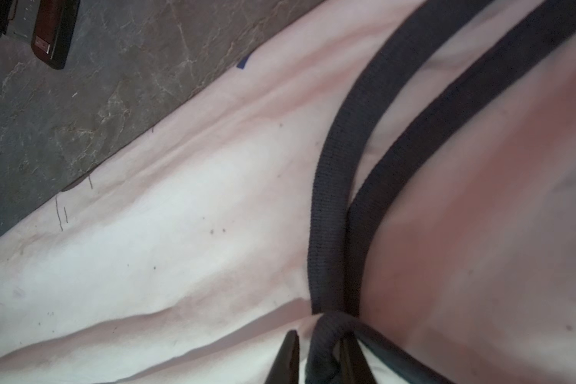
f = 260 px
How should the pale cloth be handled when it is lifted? Grasp it gently, without pulling sharply.
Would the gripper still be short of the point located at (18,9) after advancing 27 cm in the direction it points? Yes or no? no
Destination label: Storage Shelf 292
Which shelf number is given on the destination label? The destination label gives shelf number 292.
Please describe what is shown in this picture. A pale, pinkish-white piece of cloth with dark grey ribbed bands lies on a grey, stone-like surface, with dark gripper tips at the bottom edge and part of a dark object in the upper left corner.
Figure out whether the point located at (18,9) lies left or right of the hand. left
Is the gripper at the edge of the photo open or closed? At least partly open.
